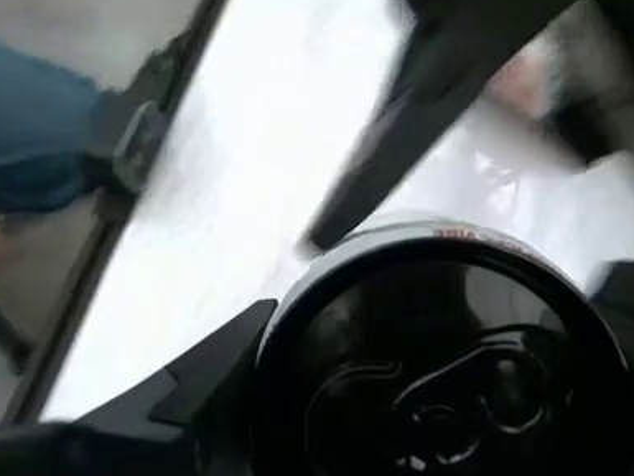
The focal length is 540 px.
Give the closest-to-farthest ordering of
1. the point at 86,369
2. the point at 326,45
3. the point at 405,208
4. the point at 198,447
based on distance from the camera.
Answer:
the point at 198,447, the point at 86,369, the point at 405,208, the point at 326,45

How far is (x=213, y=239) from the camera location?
1.156 feet

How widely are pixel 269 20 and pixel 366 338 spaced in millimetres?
381

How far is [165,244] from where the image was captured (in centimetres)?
34.9

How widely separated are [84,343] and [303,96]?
0.715 feet

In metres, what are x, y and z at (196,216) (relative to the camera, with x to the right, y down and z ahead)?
(-0.077, -0.014, 0.357)

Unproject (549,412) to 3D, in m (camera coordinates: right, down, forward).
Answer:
(0.035, 0.026, 0.077)

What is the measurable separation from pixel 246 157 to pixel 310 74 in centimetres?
8.3

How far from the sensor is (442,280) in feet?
0.262

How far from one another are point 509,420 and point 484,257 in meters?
0.025

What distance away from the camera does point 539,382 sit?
7.7 centimetres

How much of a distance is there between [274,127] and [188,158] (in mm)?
62

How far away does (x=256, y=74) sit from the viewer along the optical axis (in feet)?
1.299

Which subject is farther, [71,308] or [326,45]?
[326,45]

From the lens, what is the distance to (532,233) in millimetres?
369

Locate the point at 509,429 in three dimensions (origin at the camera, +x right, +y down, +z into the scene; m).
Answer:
(0.029, 0.029, 0.077)

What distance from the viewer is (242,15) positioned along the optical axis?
0.413 metres

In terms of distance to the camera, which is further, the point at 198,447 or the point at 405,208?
the point at 405,208

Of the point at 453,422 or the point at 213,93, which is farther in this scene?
the point at 213,93

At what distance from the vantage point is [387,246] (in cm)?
8.1

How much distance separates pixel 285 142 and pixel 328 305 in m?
0.309

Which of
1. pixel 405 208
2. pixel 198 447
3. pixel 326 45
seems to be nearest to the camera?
pixel 198 447

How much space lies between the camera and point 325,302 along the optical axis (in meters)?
0.081
